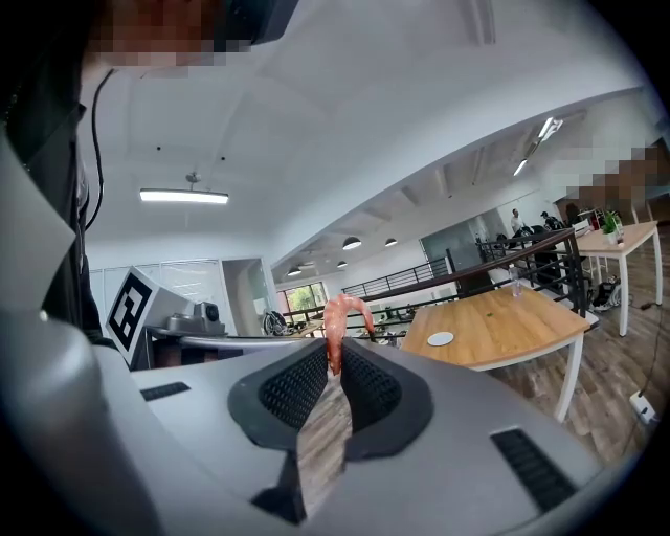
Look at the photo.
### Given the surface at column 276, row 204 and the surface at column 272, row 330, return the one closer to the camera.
The surface at column 272, row 330.

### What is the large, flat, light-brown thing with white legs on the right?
It is a table with a wooden top.

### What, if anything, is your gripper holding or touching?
A curved, pinkish-orange, shrimp-like object

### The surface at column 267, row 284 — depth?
326 centimeters.

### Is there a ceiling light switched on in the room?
Yes, there is.

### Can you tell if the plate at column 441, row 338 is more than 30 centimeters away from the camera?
Yes.

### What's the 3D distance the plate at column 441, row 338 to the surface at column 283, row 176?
348 centimeters.

